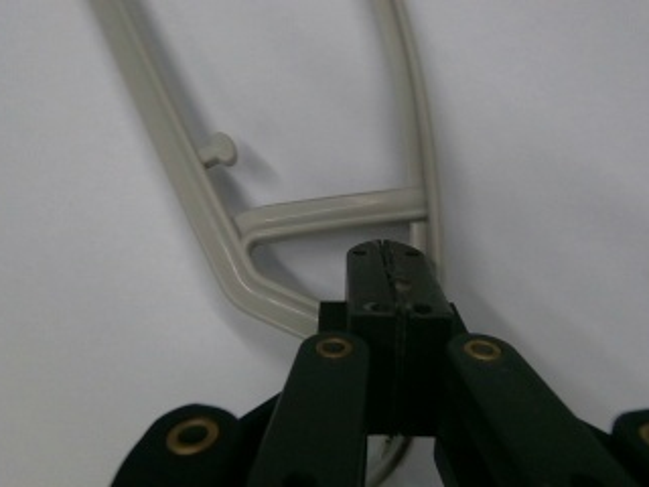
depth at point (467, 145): 14.1 centimetres
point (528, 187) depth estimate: 13.6 centimetres
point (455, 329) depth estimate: 7.9 centimetres
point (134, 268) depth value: 13.6 centimetres
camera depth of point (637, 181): 13.4 centimetres
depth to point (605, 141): 13.9 centimetres
